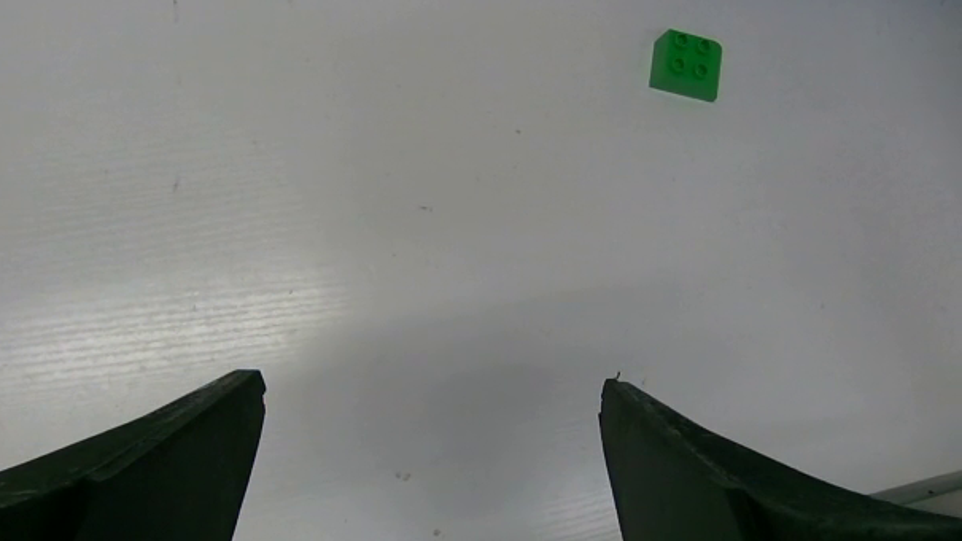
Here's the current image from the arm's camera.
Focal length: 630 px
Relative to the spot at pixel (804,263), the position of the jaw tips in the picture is lower.
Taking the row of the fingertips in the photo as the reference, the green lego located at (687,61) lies above it.
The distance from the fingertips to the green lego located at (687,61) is 34.3 cm.
